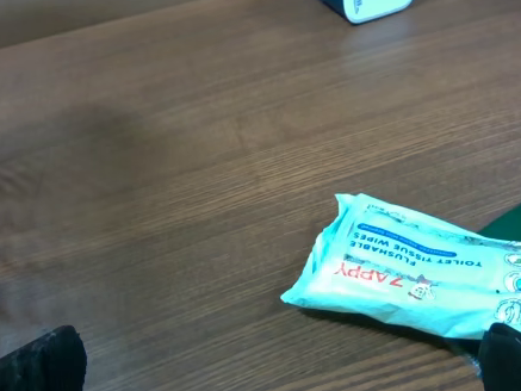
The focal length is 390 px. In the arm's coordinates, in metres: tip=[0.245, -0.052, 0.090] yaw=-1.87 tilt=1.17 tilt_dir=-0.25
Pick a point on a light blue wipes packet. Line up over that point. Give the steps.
Light blue wipes packet: pixel (401, 268)
Where the gripper would land: below the picture
Gap right in the picture ~ 0.048 m
Gap up in the picture ~ 0.062 m
Picture right, in the arm's axes = (cos(yaw), sin(yaw)) = (cos(-1.87), sin(-1.87)) = (-0.295, -0.956)
Picture up, in the arm's axes = (-sin(yaw), cos(yaw)) = (0.956, -0.295)
Move = gap right * picture right + gap up * picture up = 0.048 * (-0.295, -0.956) + 0.062 * (0.956, -0.295) = (0.045, -0.064) m
New position = tip + move = (0.245, -0.052) + (0.045, -0.064) = (0.290, -0.116) m
Length of the move = sqrt(0.045**2 + (-0.064)**2) = 0.078 m
Lined up already (within 0.02 m)? 0.078 >= 0.02, so no
